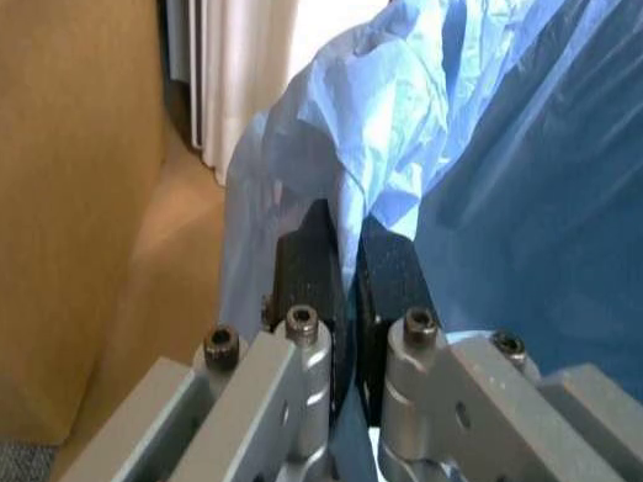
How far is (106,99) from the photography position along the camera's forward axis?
346mm

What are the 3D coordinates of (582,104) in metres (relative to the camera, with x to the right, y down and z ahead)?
(0.115, -0.045, 0.178)

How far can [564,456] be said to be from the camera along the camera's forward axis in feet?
0.207

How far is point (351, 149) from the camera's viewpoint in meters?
0.113

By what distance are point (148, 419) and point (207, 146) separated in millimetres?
484

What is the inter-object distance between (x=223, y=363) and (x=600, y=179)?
0.608 feet

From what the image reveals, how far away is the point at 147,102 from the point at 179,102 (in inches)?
6.73

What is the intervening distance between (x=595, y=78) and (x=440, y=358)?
0.145m

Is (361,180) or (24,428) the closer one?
(361,180)

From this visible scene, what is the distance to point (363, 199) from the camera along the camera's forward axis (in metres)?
0.113

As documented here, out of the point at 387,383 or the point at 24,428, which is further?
the point at 24,428

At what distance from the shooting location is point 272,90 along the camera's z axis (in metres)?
0.437

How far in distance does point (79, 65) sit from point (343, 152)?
280mm

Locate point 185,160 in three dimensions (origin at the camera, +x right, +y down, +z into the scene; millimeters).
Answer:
(-195, -86, 559)

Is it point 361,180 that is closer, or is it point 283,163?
point 361,180

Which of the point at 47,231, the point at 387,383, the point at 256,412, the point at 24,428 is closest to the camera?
the point at 256,412

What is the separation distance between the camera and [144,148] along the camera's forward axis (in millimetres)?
455

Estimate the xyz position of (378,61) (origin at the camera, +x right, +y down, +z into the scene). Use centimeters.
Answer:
(1.7, -4.0, 11.9)

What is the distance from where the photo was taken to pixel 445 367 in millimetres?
82

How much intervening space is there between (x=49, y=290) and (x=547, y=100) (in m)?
0.351

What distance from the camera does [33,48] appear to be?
24.6 centimetres

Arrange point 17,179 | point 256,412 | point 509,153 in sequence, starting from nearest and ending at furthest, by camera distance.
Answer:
point 256,412, point 509,153, point 17,179

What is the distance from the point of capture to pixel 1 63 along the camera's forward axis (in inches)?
8.73
